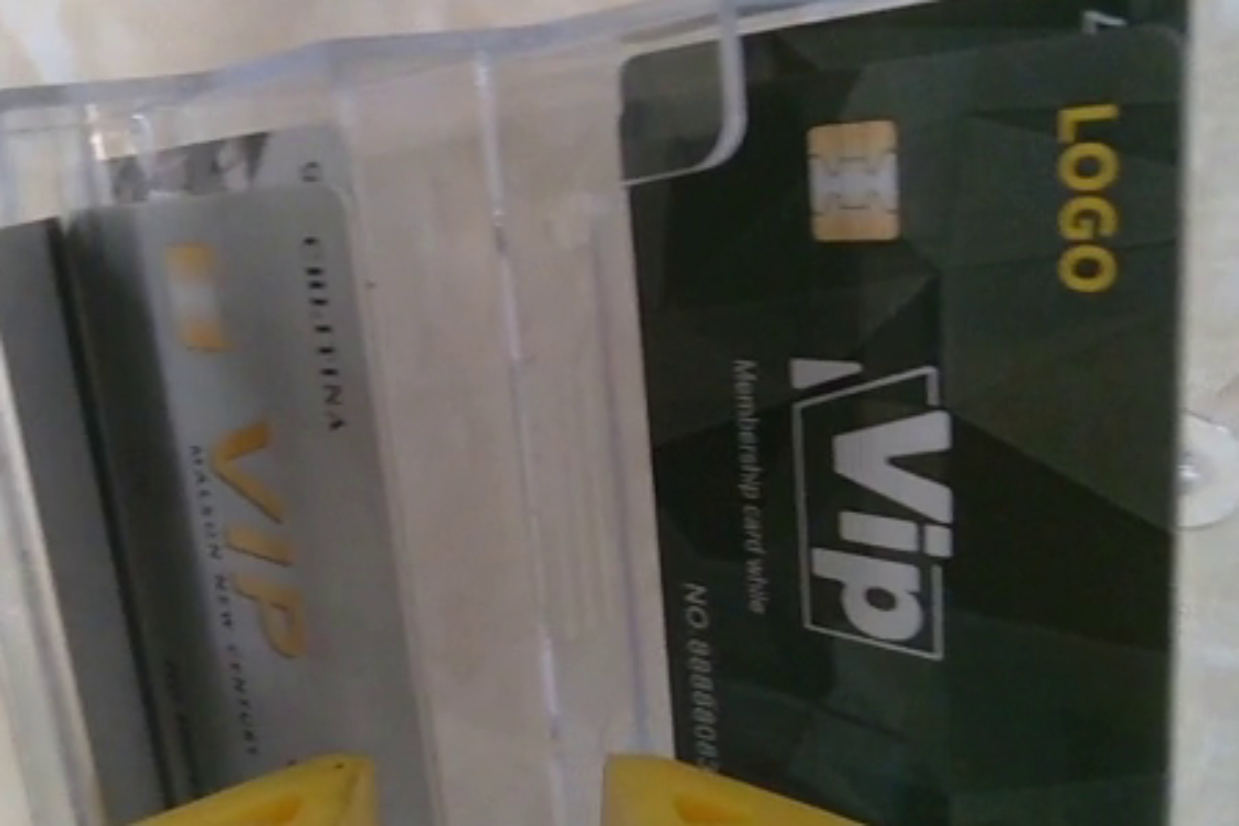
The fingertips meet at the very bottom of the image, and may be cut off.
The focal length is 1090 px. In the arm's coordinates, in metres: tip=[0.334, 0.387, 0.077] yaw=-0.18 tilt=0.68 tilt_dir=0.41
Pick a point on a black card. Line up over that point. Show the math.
Black card: pixel (926, 414)
Where the gripper would land: (408, 749)
Offset right in the picture ≈ 0.041 m
Offset up in the picture ≈ 0.033 m
Picture right, in the arm's axes = (cos(yaw), sin(yaw)) = (cos(-0.18), sin(-0.18)) = (0.984, -0.179)
Picture up, in the arm's axes = (-sin(yaw), cos(yaw)) = (0.179, 0.984)
Move = offset right * picture right + offset up * picture up = 0.041 * (0.984, -0.179) + 0.033 * (0.179, 0.984) = (0.046, 0.025) m
New position = tip + move = (0.334, 0.387) + (0.046, 0.025) = (0.380, 0.412) m
Distance to move = sqrt(0.046^2 + 0.025^2) = 0.052 m
Lined up before moving (within 0.02 m)? 0.052 >= 0.02, so no
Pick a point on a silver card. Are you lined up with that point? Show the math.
Silver card: pixel (251, 552)
Where the gripper would land: (408, 749)
Offset right in the picture ≈ -0.010 m
Offset up in the picture ≈ 0.018 m
Picture right, in the arm's axes = (cos(yaw), sin(yaw)) = (cos(-0.18), sin(-0.18)) = (0.984, -0.179)
Picture up, in the arm's axes = (-sin(yaw), cos(yaw)) = (0.179, 0.984)
Move = offset right * picture right + offset up * picture up = -0.010 * (0.984, -0.179) + 0.018 * (0.179, 0.984) = (-0.007, 0.020) m
New position = tip + move = (0.334, 0.387) + (-0.007, 0.020) = (0.327, 0.407) m
Distance to move = sqrt((-0.007)^2 + 0.020^2) = 0.021 m
Lined up (within 0.02 m)? 0.021 >= 0.02, so no
